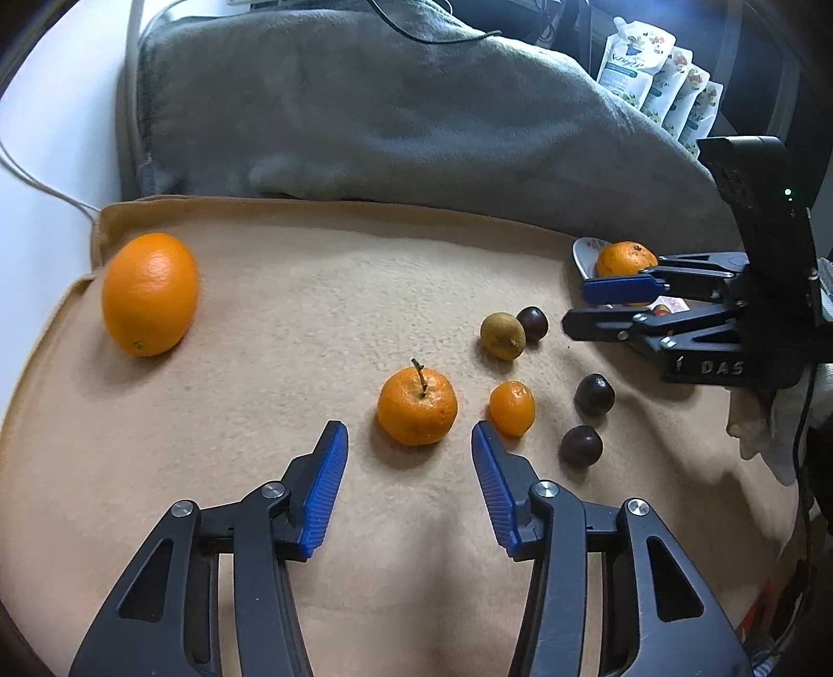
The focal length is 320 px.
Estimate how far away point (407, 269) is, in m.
0.227
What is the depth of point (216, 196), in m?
0.220
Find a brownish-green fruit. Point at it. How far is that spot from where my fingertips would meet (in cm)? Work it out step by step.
Where the fingertips would meet: pixel (410, 429), depth ≈ 13.1 cm
Brownish-green fruit: pixel (501, 335), depth ≈ 18.0 cm
Ahead = object depth − fingertip depth = 18.0 − 13.1 = 4.9 cm
Right of the fingertips ≈ 5.3 cm
Down from the fingertips ≈ -4.1 cm
Total distance = √(ahead² + right² + down²) = √(4.9² + 5.3² + (-4.1)²) = 8.3 cm
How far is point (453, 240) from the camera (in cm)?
26.4
